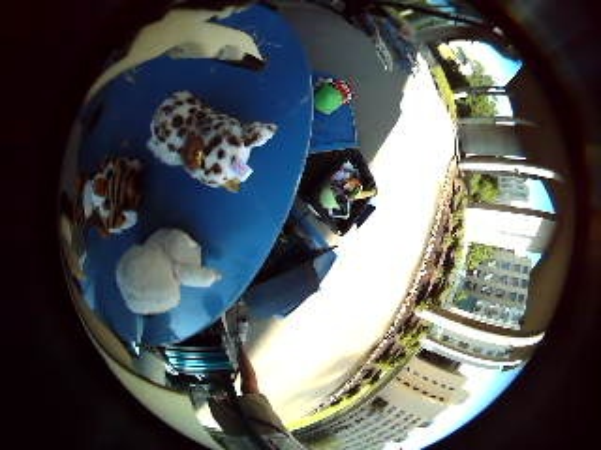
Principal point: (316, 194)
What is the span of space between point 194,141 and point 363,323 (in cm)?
264.6

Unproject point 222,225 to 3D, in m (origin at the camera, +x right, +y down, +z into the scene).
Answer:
(-0.146, 0.028, 0.198)

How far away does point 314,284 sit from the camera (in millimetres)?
637

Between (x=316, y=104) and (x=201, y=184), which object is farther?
(x=316, y=104)

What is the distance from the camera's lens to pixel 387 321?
2430mm

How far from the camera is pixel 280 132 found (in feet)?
0.75

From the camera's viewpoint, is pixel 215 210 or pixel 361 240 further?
pixel 361 240

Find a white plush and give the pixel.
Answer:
(160, 272)

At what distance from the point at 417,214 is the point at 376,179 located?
5.653ft

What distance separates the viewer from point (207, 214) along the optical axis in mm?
183

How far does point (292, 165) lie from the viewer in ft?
0.82

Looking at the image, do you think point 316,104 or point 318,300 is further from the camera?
point 318,300

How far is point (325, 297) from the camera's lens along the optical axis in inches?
48.15

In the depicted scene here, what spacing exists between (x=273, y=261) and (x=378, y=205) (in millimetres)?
1413

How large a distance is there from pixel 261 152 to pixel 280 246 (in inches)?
17.17

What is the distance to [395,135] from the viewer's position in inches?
69.81

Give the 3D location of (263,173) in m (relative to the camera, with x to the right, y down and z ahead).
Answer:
(-0.085, -0.059, 0.225)

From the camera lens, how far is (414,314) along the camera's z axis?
3163 millimetres
